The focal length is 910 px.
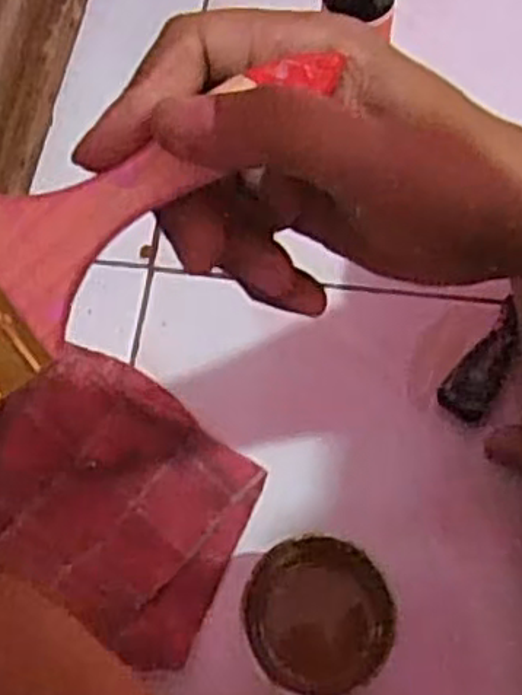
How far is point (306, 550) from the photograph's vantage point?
1.642 feet

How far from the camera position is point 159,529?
553 mm

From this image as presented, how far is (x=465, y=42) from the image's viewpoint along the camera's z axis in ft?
2.40

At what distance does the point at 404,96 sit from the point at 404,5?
0.53m

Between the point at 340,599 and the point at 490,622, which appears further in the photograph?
the point at 490,622

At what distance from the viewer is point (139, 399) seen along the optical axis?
1.891 feet

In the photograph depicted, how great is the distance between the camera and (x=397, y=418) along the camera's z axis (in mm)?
593

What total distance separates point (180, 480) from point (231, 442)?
0.04m

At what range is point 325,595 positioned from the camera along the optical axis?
0.49m

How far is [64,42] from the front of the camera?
2.218 ft

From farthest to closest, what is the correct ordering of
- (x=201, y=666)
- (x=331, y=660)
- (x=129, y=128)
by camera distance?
(x=201, y=666)
(x=331, y=660)
(x=129, y=128)

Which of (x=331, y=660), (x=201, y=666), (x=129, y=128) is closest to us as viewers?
(x=129, y=128)

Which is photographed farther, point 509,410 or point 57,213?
point 509,410

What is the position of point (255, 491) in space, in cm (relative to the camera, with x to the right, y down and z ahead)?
(-0.3, 8.6, 56.8)

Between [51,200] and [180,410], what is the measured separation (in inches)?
13.62

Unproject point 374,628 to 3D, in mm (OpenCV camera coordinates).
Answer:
(59, 143, 490)

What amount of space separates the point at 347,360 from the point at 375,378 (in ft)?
0.07

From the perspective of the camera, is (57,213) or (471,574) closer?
(57,213)

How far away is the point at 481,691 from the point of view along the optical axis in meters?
0.54

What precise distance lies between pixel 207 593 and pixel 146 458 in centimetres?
8.6

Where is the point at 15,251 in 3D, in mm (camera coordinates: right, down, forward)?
(-65, -26, 243)

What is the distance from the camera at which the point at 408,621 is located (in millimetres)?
556
